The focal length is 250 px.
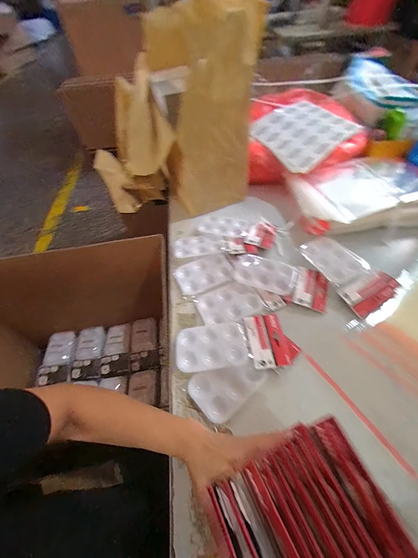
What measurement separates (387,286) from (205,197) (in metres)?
0.485

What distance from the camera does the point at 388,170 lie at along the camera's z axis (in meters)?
0.724

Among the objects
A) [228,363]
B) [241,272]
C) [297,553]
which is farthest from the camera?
[241,272]

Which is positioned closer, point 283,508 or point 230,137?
point 283,508

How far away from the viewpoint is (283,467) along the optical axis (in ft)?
0.675

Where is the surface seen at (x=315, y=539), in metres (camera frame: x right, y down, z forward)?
(0.078, 0.190, 0.181)

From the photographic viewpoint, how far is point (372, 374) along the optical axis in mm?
432

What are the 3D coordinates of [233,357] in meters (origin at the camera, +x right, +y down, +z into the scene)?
(0.043, 0.134, 0.427)

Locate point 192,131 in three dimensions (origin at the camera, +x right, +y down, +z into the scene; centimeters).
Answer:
(-3.5, -31.1, 52.3)

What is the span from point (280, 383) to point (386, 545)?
0.238 m

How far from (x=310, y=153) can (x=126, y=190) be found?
517mm

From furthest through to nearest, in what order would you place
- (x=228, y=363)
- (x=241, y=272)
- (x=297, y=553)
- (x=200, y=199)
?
(x=200, y=199) > (x=241, y=272) > (x=228, y=363) > (x=297, y=553)

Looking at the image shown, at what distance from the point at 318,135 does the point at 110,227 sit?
2.445 feet

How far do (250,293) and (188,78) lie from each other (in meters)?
0.406

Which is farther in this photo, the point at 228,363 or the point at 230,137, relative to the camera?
the point at 230,137

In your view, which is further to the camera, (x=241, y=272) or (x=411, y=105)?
(x=411, y=105)

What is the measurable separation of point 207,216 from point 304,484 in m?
0.593

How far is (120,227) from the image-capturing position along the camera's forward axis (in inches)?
35.90

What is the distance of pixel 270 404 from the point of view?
1.298ft

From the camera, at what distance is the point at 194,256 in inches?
23.01

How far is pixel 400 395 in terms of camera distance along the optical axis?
1.328 ft

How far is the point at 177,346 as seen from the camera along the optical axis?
0.457 metres

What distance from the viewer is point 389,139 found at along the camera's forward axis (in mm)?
672
